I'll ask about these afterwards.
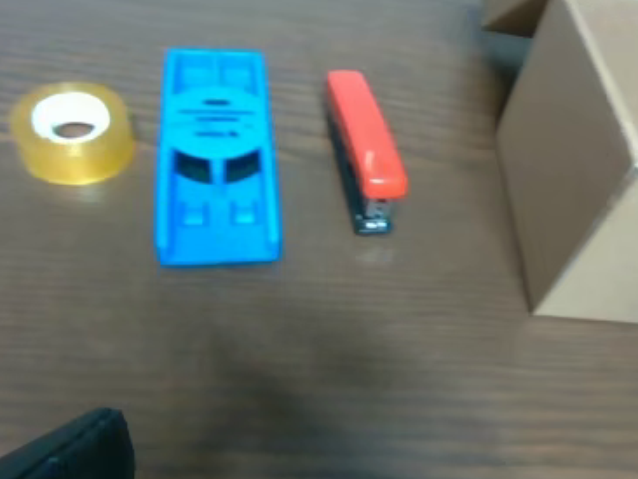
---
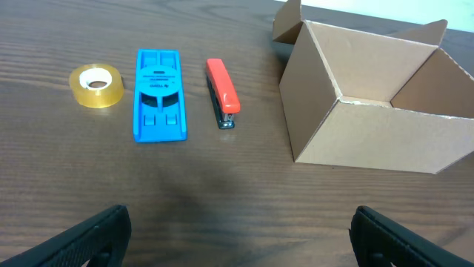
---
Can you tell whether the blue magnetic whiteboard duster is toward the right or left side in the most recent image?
left
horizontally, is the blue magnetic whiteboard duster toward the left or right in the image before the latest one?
left
